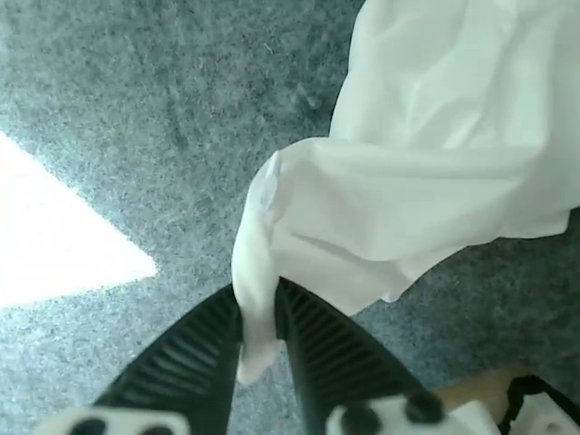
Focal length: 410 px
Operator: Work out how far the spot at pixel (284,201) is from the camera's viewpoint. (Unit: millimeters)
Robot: 141 mm
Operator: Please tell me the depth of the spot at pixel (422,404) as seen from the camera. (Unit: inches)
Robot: 3 in
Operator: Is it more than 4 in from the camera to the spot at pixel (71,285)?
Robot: yes
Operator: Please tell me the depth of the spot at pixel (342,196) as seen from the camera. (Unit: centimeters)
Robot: 14 cm
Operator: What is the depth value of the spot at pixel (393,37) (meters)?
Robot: 0.14 m
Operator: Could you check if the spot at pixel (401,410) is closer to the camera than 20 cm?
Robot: yes
